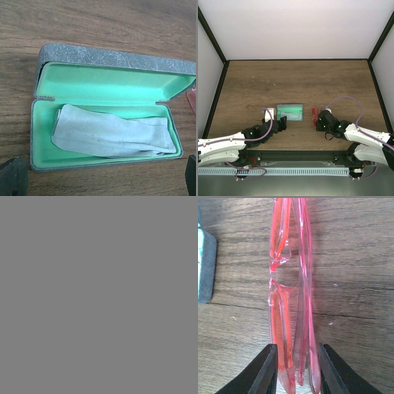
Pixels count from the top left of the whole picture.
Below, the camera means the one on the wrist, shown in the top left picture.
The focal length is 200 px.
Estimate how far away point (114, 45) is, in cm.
29.1
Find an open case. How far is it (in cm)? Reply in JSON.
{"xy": [114, 66], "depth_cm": 15.2}
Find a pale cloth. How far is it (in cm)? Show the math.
Location: (108, 135)
Edge pixels: (111, 157), (116, 116)
Size in the image = √((116 - 111)² + (157 - 116)²) = 41 px
True size ≈ 4.3 cm
Depth = focal length · true size / size in the image = 200 · 4.3 / 41 = 21.0 cm
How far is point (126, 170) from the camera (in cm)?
20.5
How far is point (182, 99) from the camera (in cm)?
28.8
